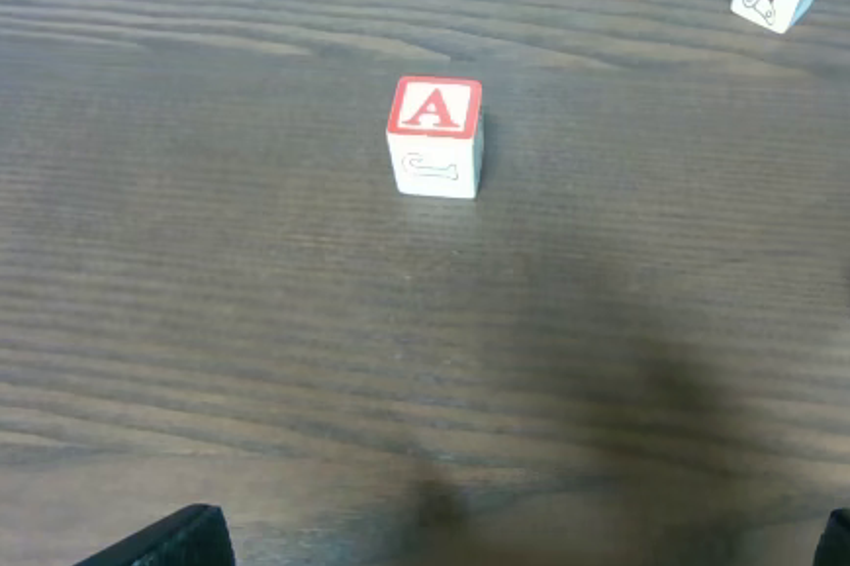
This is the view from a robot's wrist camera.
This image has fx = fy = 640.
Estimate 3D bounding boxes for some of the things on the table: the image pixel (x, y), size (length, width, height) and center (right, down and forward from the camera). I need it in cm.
- white toy block: [435, 126]; [3.2, 2.8, 3.3]; [0.7, -5.0, 23.4] cm

